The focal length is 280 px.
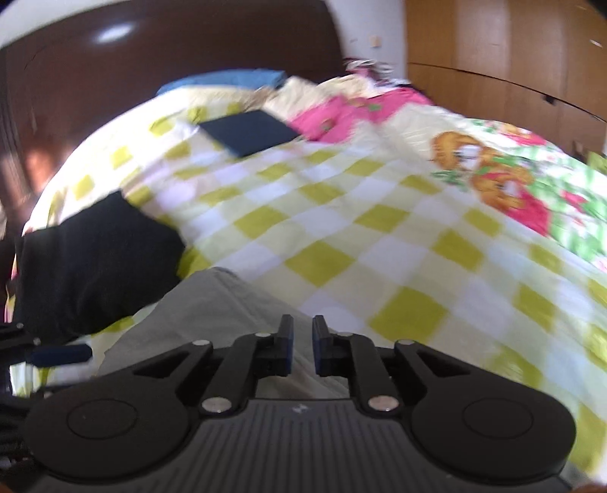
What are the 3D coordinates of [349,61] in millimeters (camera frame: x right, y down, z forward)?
(275, -1033, 1247)

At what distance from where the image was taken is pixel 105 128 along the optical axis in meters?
0.53

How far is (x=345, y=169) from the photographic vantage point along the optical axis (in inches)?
18.54

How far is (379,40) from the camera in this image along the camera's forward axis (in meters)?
1.47

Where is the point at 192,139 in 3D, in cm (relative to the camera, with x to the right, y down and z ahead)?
(-22.4, -24.1, 53.7)

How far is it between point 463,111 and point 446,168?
166.8 cm

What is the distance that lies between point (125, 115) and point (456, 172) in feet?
2.54

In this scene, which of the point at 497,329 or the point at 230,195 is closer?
the point at 497,329

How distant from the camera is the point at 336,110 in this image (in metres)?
0.74

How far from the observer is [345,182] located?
435mm

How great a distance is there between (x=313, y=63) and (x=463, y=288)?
1210mm

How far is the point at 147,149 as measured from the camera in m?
0.51

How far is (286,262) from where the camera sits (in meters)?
0.29

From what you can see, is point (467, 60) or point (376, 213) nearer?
point (376, 213)

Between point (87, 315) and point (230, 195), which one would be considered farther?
point (230, 195)

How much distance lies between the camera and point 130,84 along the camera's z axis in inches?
24.52

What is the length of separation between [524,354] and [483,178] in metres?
0.39

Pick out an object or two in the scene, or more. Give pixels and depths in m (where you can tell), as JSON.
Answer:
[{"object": "brown headboard", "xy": [170, 49], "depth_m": 0.660}, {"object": "pants", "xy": [213, 307]}, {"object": "yellow checked bedspread", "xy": [341, 235], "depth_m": 0.322}]
